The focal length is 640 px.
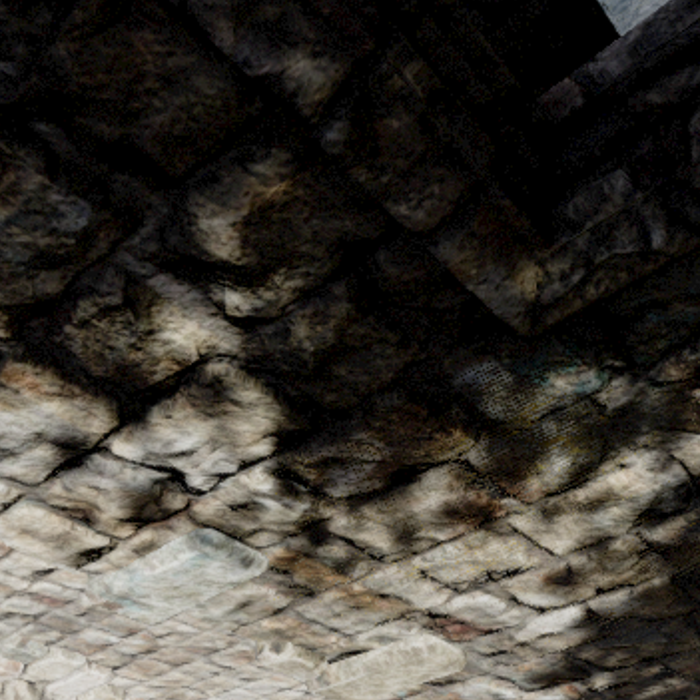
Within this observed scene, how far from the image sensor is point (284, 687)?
731 centimetres

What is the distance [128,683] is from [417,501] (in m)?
6.17

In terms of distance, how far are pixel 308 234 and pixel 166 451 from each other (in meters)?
0.91

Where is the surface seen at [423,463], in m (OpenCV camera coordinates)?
(0.21, 0.34, 2.10)

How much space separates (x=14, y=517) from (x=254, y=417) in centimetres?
99

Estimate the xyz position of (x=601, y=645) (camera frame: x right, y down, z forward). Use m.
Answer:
(1.11, 1.33, 3.30)

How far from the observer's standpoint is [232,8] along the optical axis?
98 cm

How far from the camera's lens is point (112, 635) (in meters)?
6.06

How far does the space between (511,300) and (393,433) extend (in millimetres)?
621

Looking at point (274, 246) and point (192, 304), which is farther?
point (192, 304)

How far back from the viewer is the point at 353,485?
7.09ft

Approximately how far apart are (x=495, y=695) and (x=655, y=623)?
3.35 ft

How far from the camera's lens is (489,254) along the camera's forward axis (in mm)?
1450

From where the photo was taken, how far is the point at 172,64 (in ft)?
3.57

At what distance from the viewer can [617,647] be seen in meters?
3.33

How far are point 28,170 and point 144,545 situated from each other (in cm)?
156

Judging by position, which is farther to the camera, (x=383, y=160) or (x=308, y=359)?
(x=308, y=359)

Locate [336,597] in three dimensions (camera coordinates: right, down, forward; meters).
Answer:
(-0.08, 0.99, 2.75)

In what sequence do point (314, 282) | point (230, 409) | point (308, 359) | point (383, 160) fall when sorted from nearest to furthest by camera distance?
point (383, 160), point (314, 282), point (308, 359), point (230, 409)

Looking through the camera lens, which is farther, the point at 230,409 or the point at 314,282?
the point at 230,409

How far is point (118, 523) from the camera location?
2209 millimetres

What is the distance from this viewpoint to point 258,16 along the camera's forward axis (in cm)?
101

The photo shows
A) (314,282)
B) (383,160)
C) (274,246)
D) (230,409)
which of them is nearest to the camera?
(383,160)
